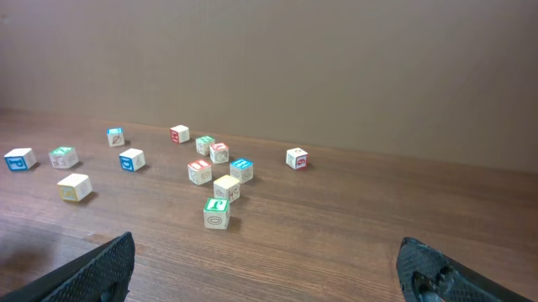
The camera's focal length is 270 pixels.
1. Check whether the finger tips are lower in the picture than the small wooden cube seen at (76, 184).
Yes.
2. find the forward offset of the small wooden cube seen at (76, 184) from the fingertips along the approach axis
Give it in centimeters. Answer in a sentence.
To be level with the small wooden cube seen at (76, 184), the gripper must still advance 27.1 cm.
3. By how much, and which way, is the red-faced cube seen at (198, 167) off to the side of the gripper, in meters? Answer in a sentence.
With respect to the gripper tips, the lateral displacement of the red-faced cube seen at (198, 167) is 0.116 m left.
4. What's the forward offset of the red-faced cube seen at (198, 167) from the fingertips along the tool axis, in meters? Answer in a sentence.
Looking down the gripper's axis, the fingertips are behind the red-faced cube seen at (198, 167) by 0.334 m.
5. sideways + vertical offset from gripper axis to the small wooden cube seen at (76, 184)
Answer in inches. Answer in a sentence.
In the end effector's frame, pointing the fingers straight at the small wooden cube seen at (76, 184) calls for a shift of 11.2 in left and 5.6 in down.
